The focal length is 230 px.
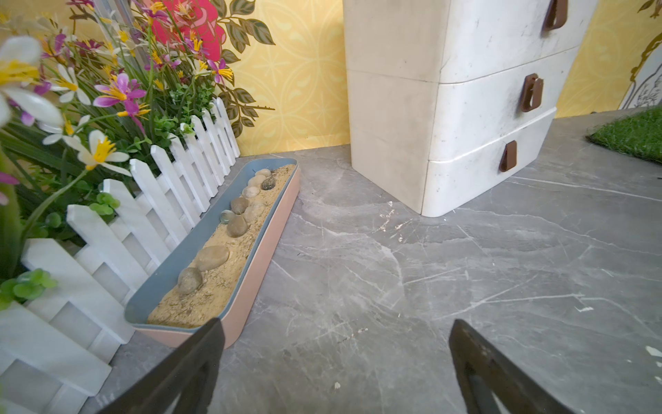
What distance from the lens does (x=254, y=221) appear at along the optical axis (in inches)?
11.12

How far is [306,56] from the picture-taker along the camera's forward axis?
45.3 centimetres

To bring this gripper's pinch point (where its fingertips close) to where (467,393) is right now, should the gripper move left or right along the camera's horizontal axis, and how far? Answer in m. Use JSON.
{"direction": "right", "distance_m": 0.047}

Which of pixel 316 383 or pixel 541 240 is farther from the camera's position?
pixel 541 240

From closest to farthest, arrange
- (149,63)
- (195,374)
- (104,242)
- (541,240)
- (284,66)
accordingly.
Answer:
(195,374) < (104,242) < (541,240) < (149,63) < (284,66)

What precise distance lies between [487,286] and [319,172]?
30.0 cm

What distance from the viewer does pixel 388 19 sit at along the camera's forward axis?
25.1 centimetres

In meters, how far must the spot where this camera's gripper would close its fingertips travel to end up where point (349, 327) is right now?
0.13

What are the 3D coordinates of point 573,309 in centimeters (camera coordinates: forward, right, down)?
(19.9, 20.8, 8.8)

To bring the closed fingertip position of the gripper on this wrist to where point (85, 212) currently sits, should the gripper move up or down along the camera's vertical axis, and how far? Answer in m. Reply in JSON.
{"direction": "up", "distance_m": 0.041}

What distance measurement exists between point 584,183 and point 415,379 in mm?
366

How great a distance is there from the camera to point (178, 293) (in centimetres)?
22.4

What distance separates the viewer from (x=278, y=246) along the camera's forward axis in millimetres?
294

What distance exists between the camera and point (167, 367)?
0.231ft

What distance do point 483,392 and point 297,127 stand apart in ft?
1.69

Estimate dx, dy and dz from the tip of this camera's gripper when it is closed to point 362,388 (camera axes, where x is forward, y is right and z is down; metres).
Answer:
(0.077, 0.022, 0.081)

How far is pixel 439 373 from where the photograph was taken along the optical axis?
174 mm

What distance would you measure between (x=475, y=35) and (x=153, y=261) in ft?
1.27

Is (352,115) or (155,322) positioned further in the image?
(352,115)

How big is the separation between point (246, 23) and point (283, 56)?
0.260 ft

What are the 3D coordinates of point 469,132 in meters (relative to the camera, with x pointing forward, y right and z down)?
(0.257, 0.152, -0.071)

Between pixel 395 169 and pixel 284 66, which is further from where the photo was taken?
pixel 284 66

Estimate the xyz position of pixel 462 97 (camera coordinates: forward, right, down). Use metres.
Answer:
(0.228, 0.127, -0.095)

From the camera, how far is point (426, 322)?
0.669 ft

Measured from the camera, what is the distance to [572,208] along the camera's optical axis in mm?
292

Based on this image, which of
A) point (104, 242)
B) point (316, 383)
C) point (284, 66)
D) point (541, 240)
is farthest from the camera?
point (284, 66)

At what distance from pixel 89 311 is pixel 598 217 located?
52.8 cm
